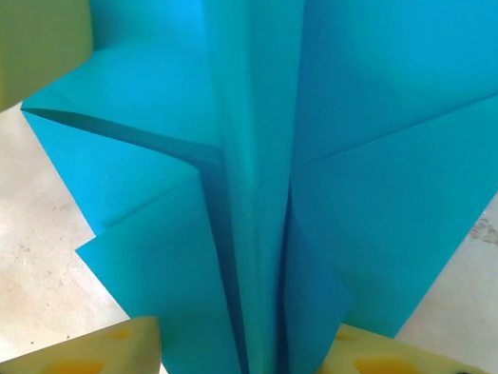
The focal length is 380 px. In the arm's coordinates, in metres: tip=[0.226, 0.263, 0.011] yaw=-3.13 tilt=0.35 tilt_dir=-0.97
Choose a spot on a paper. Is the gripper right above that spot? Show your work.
Paper: at (380, 74)
Going straight down, the gripper lands at: (230, 333)
Error right in the picture: about 0.032 m
Error up in the picture: about 0.061 m
Picture right, in the arm's axes = (cos(yaw), sin(yaw)) = (cos(-3.13), sin(-3.13)) = (-1.000, -0.012)
Picture up, in the arm's axes = (-sin(yaw), cos(yaw)) = (0.012, -1.000)
Move = error right * picture right + error up * picture up = 0.032 * (-1.000, -0.012) + 0.061 * (0.012, -1.000) = (-0.031, -0.061) m
New position = tip + move = (0.226, 0.263) + (-0.031, -0.061) = (0.195, 0.202) m
Length of the move = sqrt((-0.031)^2 + (-0.061)^2) = 0.068 m
Lined up (within 0.02 m)? 0.068 >= 0.02, so no
